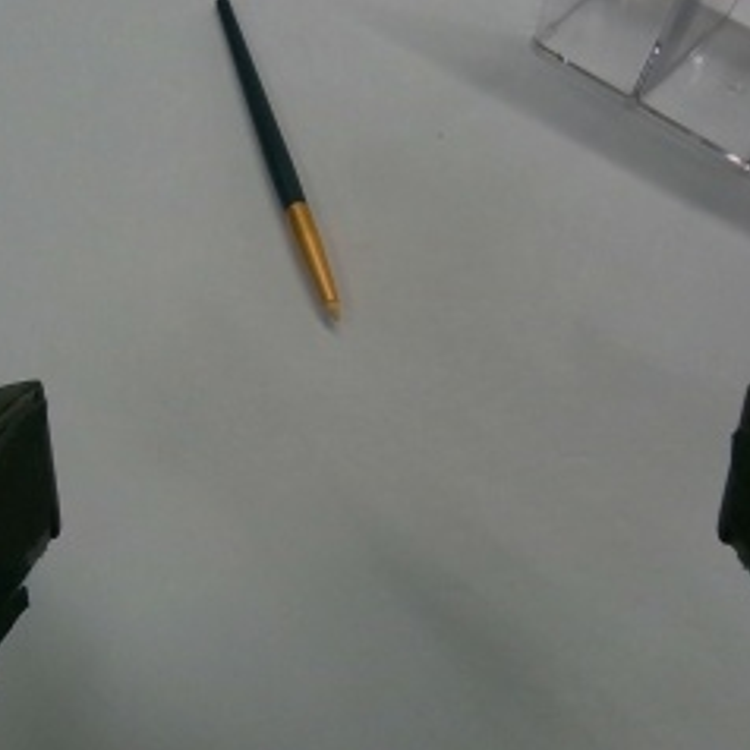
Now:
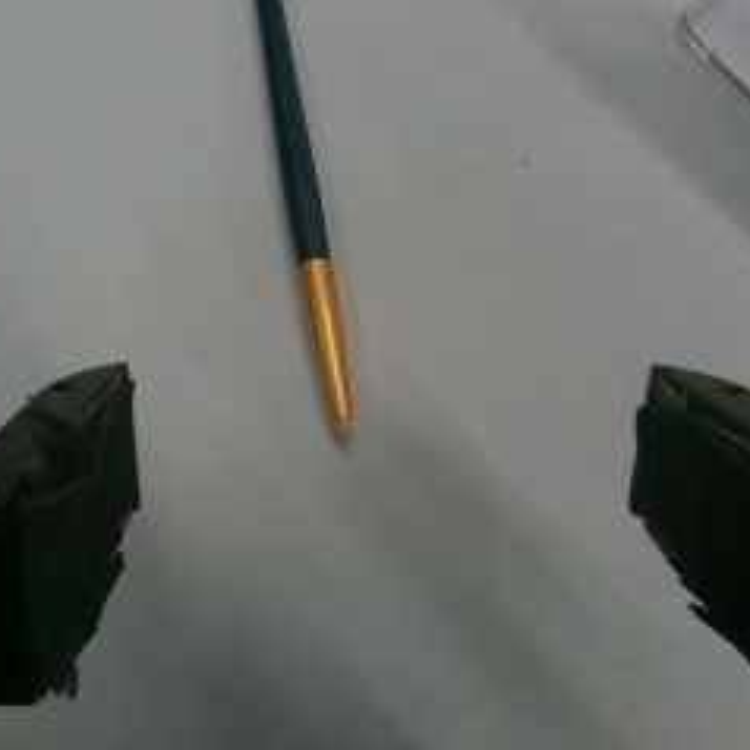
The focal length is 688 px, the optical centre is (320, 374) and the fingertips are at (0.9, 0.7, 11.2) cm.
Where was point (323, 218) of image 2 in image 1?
[296, 173]
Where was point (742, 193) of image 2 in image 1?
[600, 135]
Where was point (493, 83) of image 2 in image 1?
[408, 91]
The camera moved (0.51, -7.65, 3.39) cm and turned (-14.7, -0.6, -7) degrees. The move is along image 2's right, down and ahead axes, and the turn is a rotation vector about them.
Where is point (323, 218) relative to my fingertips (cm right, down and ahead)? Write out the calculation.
Same point in image 1: (296, 173)
Lens distortion: small
Corrected for the turn = (296, 173) rotated by (14.7, 0.6, 7) degrees = (340, -40)
Parallax in y = -40 - 218 = -258 px
Pixels from centre = -40 - 374 = -414 px
Depth = (focal length * move down - pixels from centre * move ahead) / parallax = (688 * (-7.65) - (-414) * 3.39) / (-258) = (-5263.2 - (-1403.46)) / (-258) = -3859.74 / (-258) = 15.0 cm
Right of the camera = (x - centre x) * depth / focal length = (323 - 320) * 15.0 / 688 = 0.1 cm
Down from the camera = (y - centre y) * depth / focal length = (218 - 374) * 15.0 / 688 = -3.4 cm
Offset = (right, down, depth) - fingertips = (0.1, -3.4, 15.0) - (0.9, 0.7, 11.2) = (-0.8, -4.1, 3.8) cm
Between the fingers? no
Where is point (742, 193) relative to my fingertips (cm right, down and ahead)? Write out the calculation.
Same point in image 1: (600, 135)
Lens distortion: small
Corrected for the turn = (600, 135) rotated by (14.7, 0.6, 7) degrees = (688, -45)
Parallax in y = -45 - 193 = -238 px
Pixels from centre = -45 - 374 = -419 px
Depth = (focal length * move down - pixels from centre * move ahead) / parallax = (688 * (-7.65) - (-419) * 3.39) / (-238) = (-5263.2 - (-1420.41)) / (-238) = -3842.79 / (-238) = 16.1 cm
Right of the camera = (x - centre x) * depth / focal length = (742 - 320) * 16.1 / 688 = 9.9 cm
Down from the camera = (y - centre y) * depth / focal length = (193 - 374) * 16.1 / 688 = -4.2 cm
Offset = (right, down, depth) - fingertips = (9.9, -4.2, 16.1) - (0.9, 0.7, 11.2) = (9.0, -4.9, 4.9) cm
Between the fingers? no
